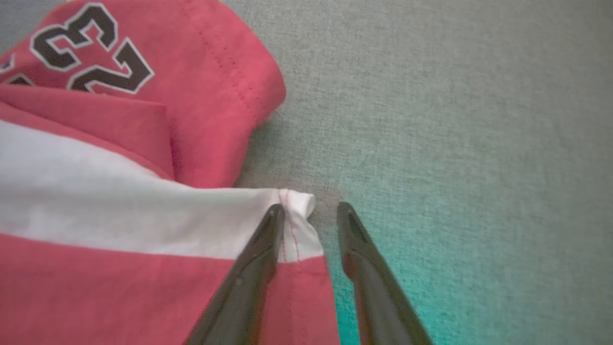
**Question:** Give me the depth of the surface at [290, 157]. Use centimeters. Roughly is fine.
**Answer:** 11 cm

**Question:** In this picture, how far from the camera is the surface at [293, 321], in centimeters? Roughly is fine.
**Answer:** 9 cm

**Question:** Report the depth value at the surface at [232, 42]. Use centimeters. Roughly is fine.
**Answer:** 10 cm

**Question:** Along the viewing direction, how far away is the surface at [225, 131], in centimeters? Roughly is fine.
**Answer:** 10 cm

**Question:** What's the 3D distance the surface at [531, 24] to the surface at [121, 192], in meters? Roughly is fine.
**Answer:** 0.25 m

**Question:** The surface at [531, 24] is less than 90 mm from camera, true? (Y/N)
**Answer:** N

